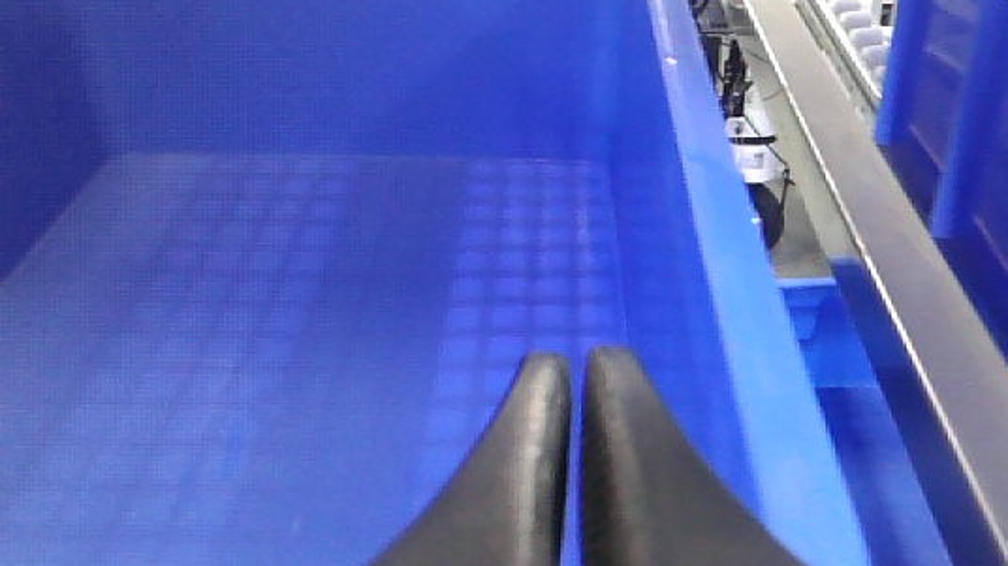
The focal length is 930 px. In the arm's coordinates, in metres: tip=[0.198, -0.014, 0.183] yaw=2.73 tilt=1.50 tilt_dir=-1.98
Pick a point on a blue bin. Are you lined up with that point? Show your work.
Blue bin: pixel (281, 279)
Going straight down, the gripper lands: below the image
Error right in the image ≈ -0.141 m
Error up in the image ≈ 0.298 m
Image right, in the arm's axes = (cos(yaw), sin(yaw)) = (cos(2.73), sin(2.73)) = (-0.916, 0.400)
Image up, in the arm's axes = (-sin(yaw), cos(yaw)) = (-0.400, -0.916)
Move = error right · image right + error up · image up = -0.141 · (-0.916, 0.400) + 0.298 · (-0.400, -0.916) = (0.010, -0.329) m
New position = tip + move = (0.198, -0.014) + (0.010, -0.329) = (0.208, -0.343) m
Distance to move = √(0.010² + (-0.329)²) = 0.329 m
Lined up (within 0.02 m)? 0.329 ≥ 0.02, so no
